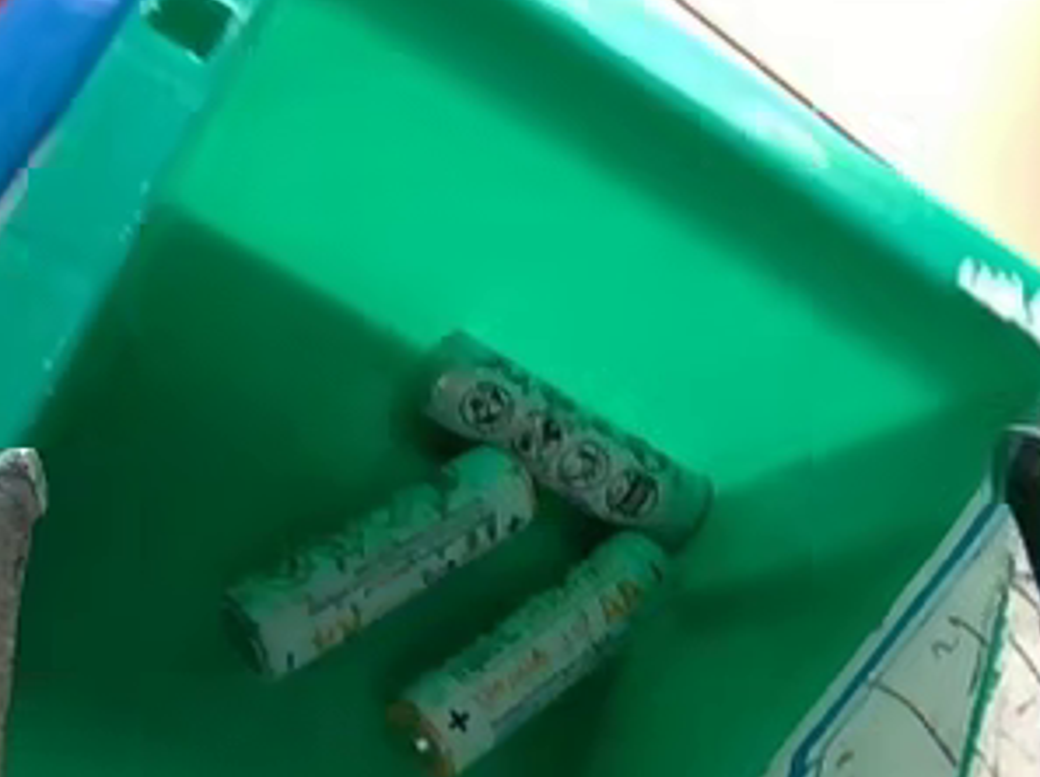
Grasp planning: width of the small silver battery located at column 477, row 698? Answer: 13 mm
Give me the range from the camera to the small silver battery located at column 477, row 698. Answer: 204 mm
